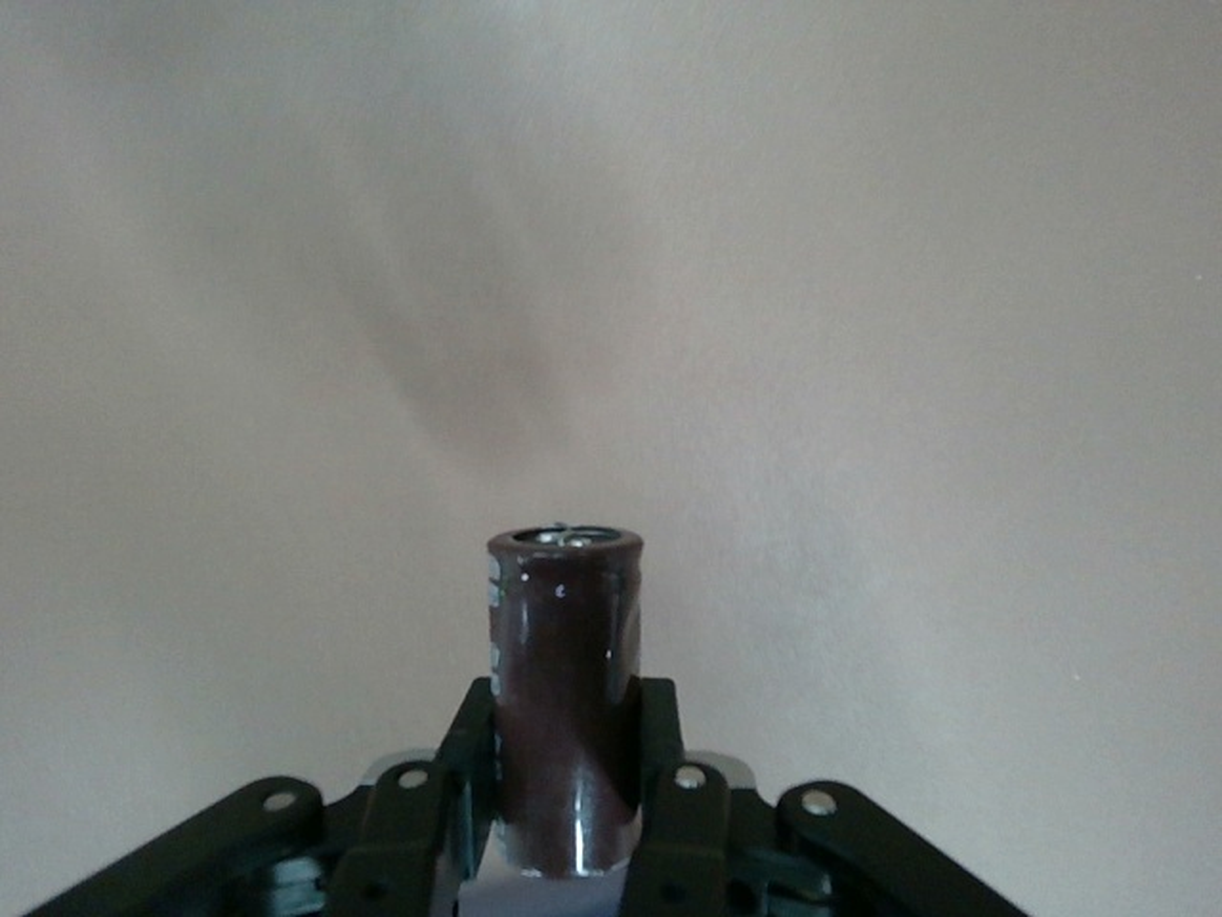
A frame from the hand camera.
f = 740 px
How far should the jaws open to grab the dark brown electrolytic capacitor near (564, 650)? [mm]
26
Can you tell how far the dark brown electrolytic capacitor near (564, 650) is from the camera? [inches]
4.9
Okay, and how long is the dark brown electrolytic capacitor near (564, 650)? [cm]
6.3
